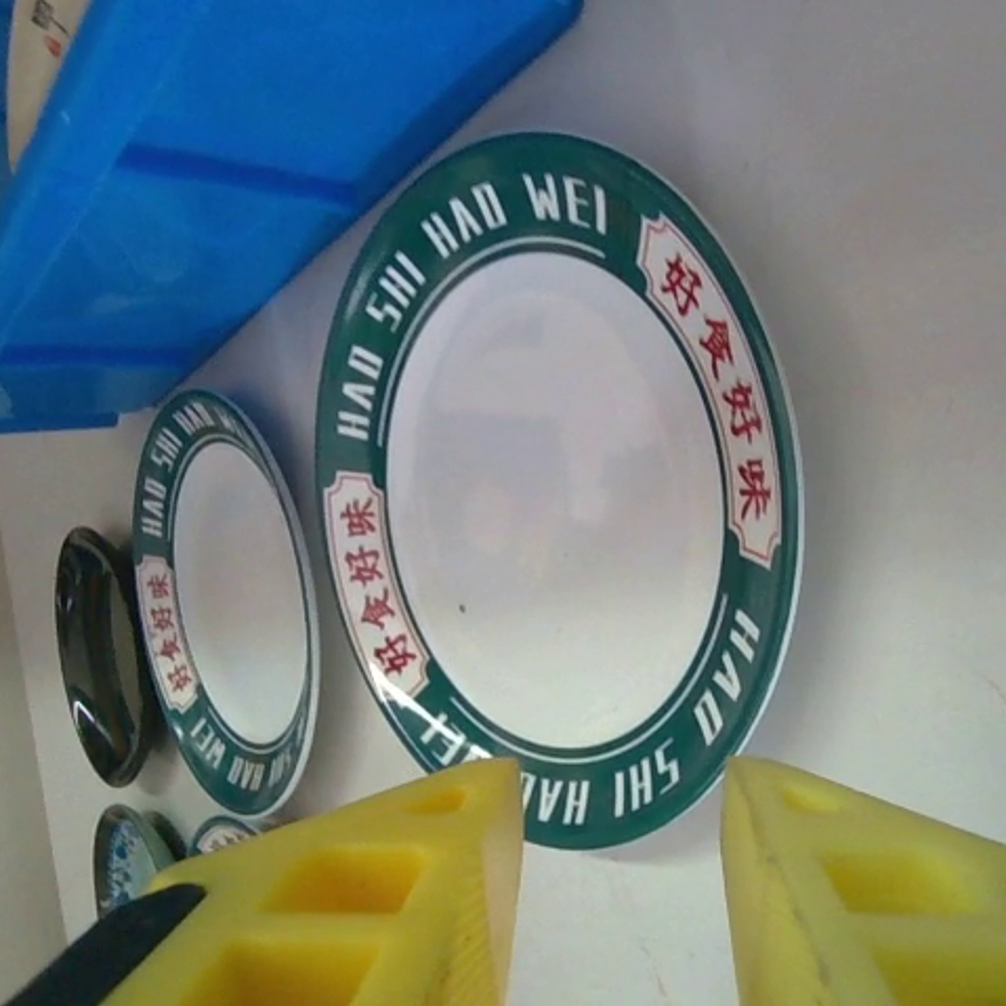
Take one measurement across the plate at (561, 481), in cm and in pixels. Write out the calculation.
Real size ~ 17.3 cm
Edge pixels: (559, 135), (559, 845)
Size in pixels = 845 - 135 = 710 px
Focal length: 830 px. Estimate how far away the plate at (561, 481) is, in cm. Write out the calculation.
Distance = focal length * real size / size in pixels = 830 * 17.3 / 710 = 20.2 cm
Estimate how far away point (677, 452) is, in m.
0.193
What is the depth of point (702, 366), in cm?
17.7
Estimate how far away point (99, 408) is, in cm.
38.8
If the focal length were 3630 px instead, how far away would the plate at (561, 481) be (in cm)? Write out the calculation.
Distance = focal length * real size / size in pixels = 3630 * 17.3 / 710 = 88.4 cm
